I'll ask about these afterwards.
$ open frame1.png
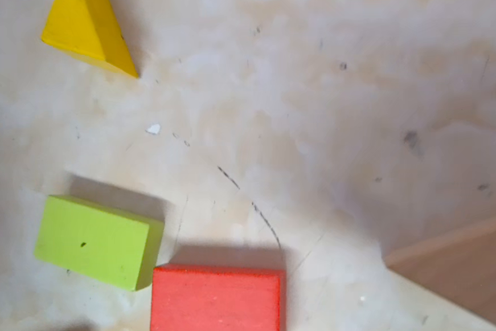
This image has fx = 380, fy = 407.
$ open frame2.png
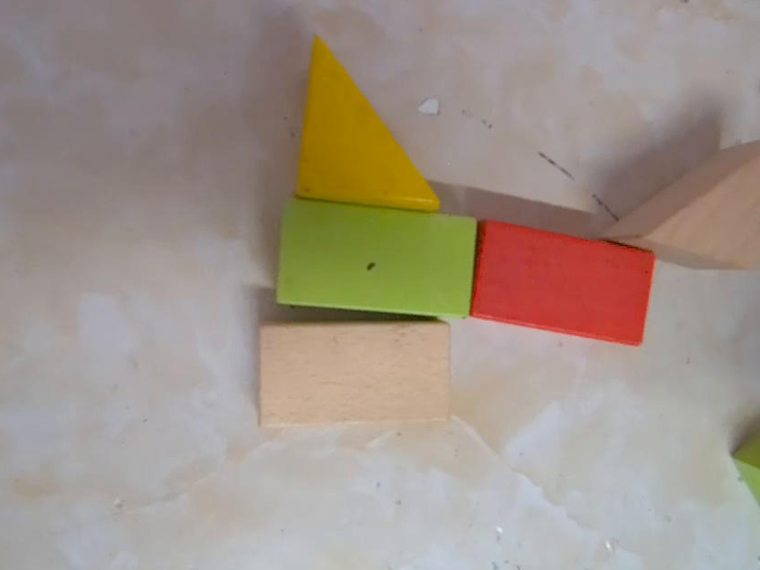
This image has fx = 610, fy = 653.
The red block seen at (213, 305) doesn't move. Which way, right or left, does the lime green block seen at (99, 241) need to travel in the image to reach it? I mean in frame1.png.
Right.
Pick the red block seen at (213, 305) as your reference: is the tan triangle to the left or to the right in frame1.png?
Right.
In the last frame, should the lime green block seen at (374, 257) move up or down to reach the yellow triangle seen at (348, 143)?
Up.
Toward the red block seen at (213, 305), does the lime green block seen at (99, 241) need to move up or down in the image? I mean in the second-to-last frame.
Down.
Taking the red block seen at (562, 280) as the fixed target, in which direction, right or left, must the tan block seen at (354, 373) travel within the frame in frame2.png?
Right.
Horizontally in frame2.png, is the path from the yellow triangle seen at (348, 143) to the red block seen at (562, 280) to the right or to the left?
Right.
